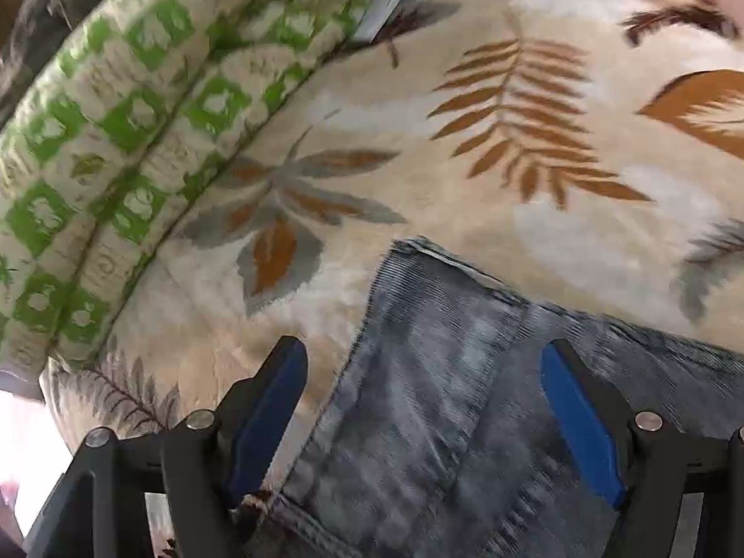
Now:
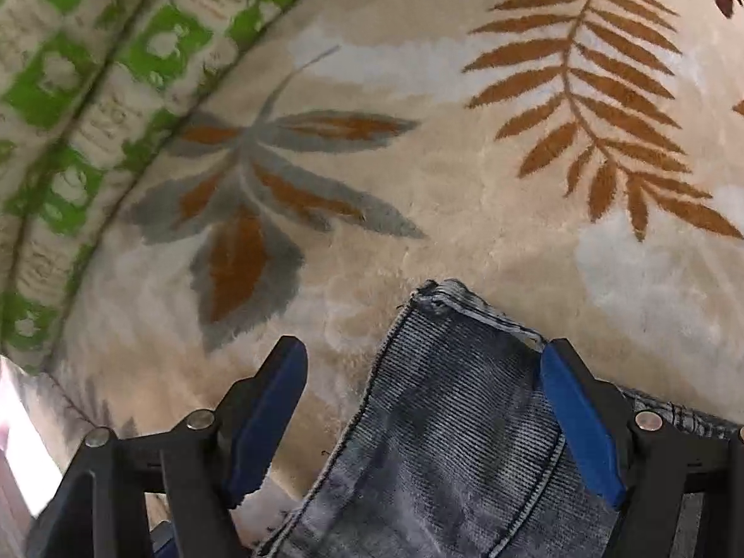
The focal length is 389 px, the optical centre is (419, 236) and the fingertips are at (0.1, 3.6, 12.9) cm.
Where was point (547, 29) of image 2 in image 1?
[486, 81]
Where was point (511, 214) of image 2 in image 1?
[465, 202]
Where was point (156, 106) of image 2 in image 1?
[209, 148]
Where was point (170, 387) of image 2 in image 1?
[217, 347]
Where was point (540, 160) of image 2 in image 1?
[484, 166]
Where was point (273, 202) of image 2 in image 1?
[300, 210]
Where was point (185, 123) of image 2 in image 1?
[229, 165]
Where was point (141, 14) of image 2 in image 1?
[199, 80]
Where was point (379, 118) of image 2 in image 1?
[372, 151]
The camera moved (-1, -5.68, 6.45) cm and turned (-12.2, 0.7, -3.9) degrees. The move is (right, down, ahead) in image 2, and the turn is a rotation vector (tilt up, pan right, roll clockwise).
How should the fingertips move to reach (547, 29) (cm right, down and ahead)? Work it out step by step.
Match in image 1: (486, 81)
Lens distortion: too large to triangulate
Depth ≈ 17.0 cm
Right of the camera ≈ 6.5 cm
Down from the camera ≈ -10.6 cm
Offset = (right, down, depth) - fingertips = (6.5, -10.6, 17.0) - (0.1, 3.6, 12.9) = (6.4, -14.2, 4.1) cm
If I closed now, would that point be between the fingertips? no
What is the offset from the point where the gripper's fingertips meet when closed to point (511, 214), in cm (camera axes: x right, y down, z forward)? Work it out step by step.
Match in image 1: (465, 202)
Lens distortion: small
Without the rotation = (465, 202) rotated by (12.2, -0.7, 3.9) degrees = (467, 119)
Disparity in y = 119 - 214 = -95 px
Pixels from centre = 119 - 236 = -117 px
Depth = (focal length × move down - pixels from centre × move ahead) / disparity = (389 × (-5.68) - (-117) × 6.45) / (-95) = (-2209.52 - (-754.65)) / (-95) = -1454.87 / (-95) = 15.3 cm
Right of the camera = (x - centre x) × depth / focal length = (511 - 419) × 15.3 / 389 = 3.6 cm
Down from the camera = (y - centre y) × depth / focal length = (214 - 236) × 15.3 / 389 = -0.9 cm
Offset = (right, down, depth) - fingertips = (3.6, -0.9, 15.3) - (0.1, 3.6, 12.9) = (3.5, -4.5, 2.4) cm
If I closed now, would that point be between the fingertips? no
